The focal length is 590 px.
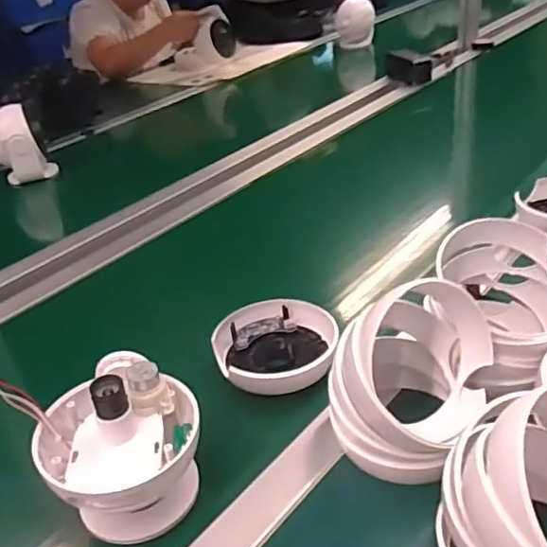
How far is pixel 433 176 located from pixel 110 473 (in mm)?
1617

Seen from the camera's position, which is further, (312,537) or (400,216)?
(400,216)

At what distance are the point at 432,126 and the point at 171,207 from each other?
996mm

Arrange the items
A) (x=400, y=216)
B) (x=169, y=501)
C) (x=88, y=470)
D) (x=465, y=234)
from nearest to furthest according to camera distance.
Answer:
(x=88, y=470) < (x=169, y=501) < (x=465, y=234) < (x=400, y=216)

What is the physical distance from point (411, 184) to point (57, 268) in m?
1.24

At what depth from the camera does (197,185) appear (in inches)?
43.22

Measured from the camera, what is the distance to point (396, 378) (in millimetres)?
524

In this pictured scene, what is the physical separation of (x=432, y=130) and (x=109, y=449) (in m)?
1.57

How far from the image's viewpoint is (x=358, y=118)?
136.7 centimetres

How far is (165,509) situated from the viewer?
447 mm

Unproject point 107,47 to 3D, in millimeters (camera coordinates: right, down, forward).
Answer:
(-489, -664, 1742)

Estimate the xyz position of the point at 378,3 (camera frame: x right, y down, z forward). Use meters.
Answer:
(0.426, -1.103, 2.453)

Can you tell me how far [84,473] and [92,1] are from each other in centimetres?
188.6

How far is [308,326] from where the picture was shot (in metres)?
0.60

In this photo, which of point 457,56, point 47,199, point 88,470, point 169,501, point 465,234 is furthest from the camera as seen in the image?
point 457,56

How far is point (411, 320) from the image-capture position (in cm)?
48.7

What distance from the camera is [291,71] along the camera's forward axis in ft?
8.66

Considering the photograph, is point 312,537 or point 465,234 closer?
point 312,537

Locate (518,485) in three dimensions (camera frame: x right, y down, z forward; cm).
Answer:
(12.7, 11.0, 30.8)

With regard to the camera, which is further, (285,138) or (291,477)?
(285,138)

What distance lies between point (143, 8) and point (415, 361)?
1851 mm

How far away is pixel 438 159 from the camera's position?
5.939 feet

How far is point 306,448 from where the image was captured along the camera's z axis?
49.7cm
